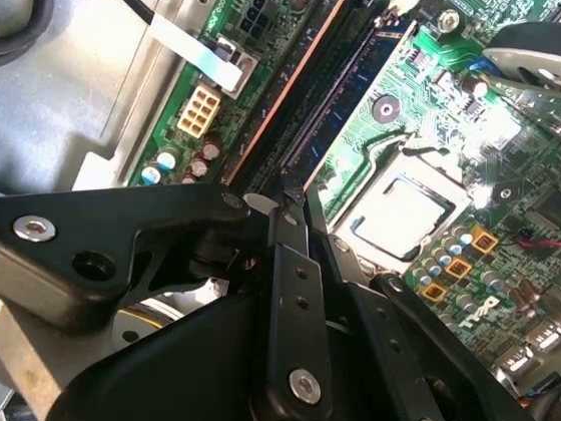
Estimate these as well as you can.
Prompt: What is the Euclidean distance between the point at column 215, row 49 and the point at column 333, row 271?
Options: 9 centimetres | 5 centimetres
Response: 9 centimetres

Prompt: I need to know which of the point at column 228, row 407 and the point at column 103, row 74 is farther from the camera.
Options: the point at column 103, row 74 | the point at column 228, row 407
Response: the point at column 103, row 74

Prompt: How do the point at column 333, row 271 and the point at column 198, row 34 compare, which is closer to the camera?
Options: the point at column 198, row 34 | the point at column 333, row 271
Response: the point at column 333, row 271

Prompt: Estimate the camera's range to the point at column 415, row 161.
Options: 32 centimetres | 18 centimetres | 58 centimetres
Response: 18 centimetres

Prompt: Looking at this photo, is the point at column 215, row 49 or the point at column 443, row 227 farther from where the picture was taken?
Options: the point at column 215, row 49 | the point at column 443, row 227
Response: the point at column 443, row 227

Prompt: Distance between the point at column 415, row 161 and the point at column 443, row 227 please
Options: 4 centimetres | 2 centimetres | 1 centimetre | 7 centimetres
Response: 4 centimetres

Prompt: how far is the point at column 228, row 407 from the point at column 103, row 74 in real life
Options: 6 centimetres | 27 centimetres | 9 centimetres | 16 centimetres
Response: 16 centimetres

